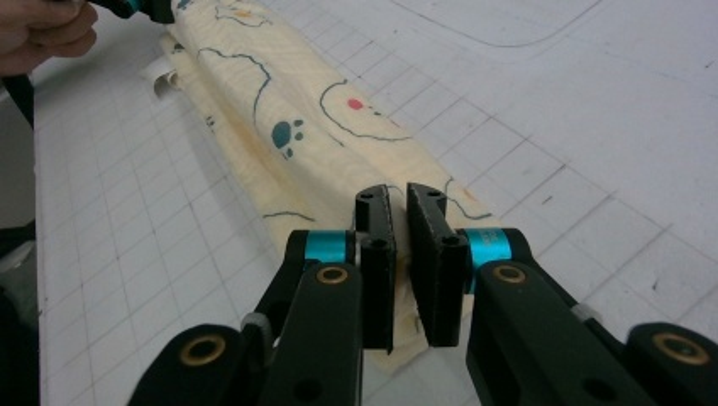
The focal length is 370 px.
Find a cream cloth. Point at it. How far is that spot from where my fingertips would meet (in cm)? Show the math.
Where the fingertips would meet: at (387, 224), depth ≈ 11.2 cm
Cream cloth: at (312, 148), depth ≈ 15.7 cm
Ahead = object depth − fingertip depth = 15.7 − 11.2 = 4.5 cm
Right of the fingertips ≈ -2.8 cm
Down from the fingertips ≈ -3.0 cm
Distance = √(ahead² + right² + down²) = √(4.5² + (-2.8)² + (-3.0)²) = 6.1 cm
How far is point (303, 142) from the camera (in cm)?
16.1
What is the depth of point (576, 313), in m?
0.061
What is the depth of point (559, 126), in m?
0.153
